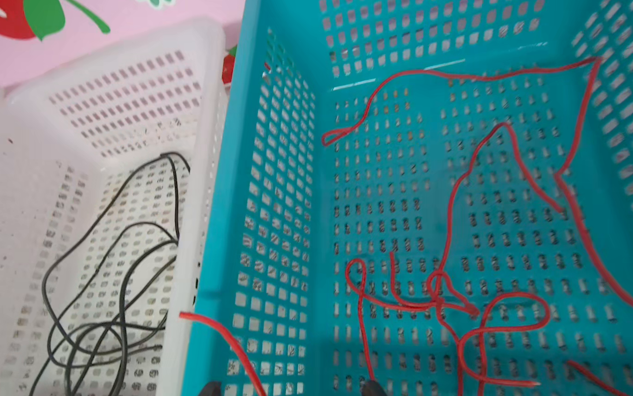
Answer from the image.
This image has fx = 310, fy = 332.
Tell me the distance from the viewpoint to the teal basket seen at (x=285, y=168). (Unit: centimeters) 23.2
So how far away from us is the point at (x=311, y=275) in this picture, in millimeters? 238
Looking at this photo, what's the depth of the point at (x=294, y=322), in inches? 8.1
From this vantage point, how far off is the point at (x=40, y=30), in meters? 0.337
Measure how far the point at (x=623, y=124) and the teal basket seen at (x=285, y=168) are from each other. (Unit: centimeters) 21.4
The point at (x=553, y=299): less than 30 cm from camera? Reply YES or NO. YES
